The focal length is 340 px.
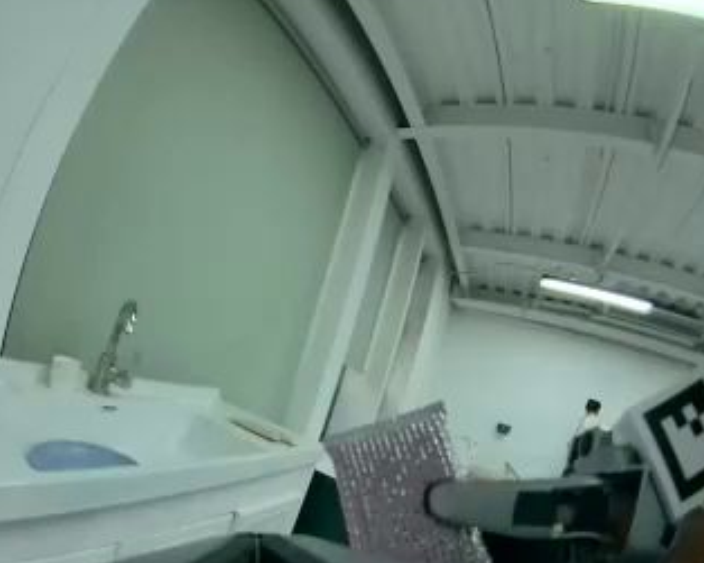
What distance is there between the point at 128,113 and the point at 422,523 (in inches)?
48.52

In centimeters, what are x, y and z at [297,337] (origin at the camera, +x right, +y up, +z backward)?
(-30.3, -31.0, -188.2)

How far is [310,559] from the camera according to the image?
2.84 inches

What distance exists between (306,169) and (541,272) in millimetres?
3415

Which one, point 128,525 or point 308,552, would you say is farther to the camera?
point 128,525

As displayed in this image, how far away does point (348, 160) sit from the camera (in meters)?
2.26

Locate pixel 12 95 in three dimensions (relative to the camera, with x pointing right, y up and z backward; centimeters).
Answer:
(-67.1, 46.6, -49.0)

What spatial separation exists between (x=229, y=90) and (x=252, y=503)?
1.47 metres

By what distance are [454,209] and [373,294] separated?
139.3 cm

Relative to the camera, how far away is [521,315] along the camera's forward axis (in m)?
4.69

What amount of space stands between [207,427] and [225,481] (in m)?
0.39

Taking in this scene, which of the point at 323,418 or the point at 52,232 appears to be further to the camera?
the point at 323,418

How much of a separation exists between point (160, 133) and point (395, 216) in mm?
2360

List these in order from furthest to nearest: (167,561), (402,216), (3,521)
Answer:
(402,216) > (3,521) > (167,561)

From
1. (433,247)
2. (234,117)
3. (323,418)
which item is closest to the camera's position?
(234,117)

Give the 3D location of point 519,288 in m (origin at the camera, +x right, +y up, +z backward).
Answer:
(2.264, -0.022, -4.666)

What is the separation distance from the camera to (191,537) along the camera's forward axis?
462 mm

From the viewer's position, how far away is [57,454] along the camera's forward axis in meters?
0.45

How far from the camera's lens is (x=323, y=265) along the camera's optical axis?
2.08 meters

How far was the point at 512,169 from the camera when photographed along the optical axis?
9.263 ft

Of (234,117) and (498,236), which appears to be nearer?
(234,117)

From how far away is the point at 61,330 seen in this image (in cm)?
72.4

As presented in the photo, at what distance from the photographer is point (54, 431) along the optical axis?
1.614 ft
